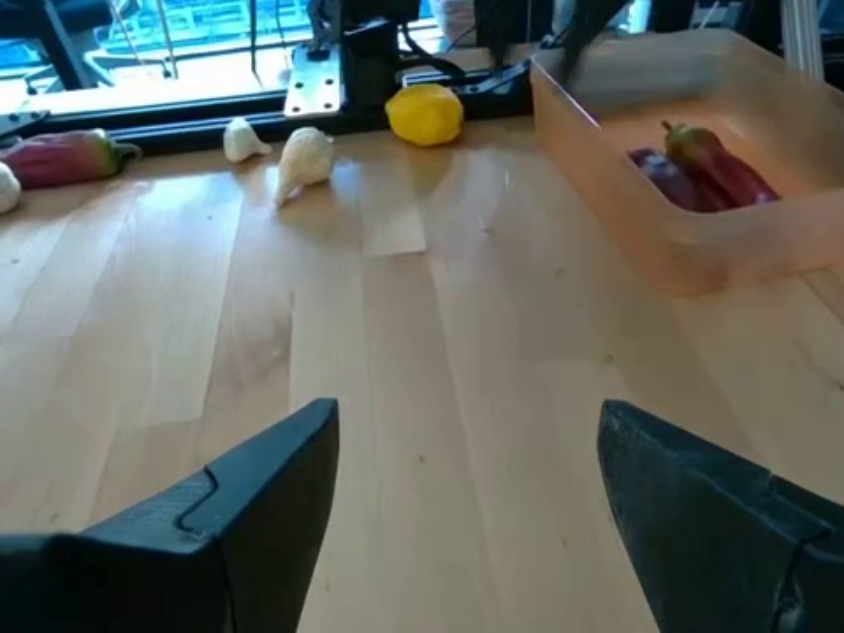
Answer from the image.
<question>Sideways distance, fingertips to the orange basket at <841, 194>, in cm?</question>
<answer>right: 23.0</answer>
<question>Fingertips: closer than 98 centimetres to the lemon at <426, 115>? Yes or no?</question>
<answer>yes</answer>
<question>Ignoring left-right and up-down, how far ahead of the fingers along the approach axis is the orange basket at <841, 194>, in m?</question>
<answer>0.236</answer>
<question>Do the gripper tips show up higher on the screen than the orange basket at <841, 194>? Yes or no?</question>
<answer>no</answer>
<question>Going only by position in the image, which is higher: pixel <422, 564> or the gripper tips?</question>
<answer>the gripper tips</answer>
